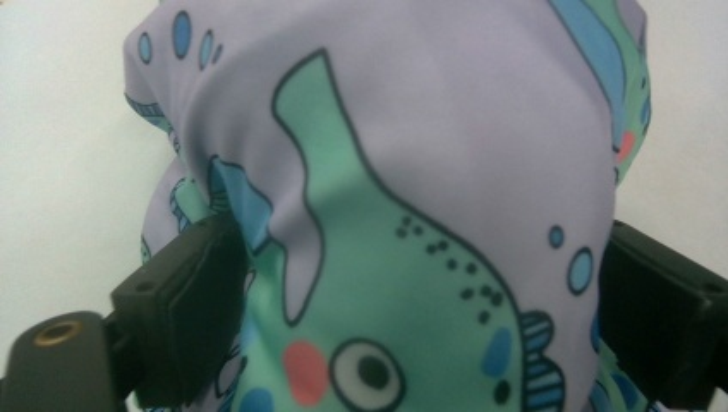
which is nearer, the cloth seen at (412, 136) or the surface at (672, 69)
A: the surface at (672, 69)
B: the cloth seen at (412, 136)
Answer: B: the cloth seen at (412, 136)
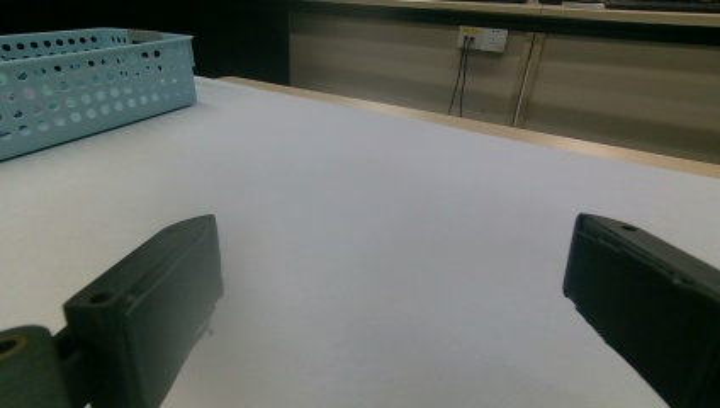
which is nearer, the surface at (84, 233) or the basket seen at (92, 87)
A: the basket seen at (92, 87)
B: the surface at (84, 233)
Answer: B: the surface at (84, 233)
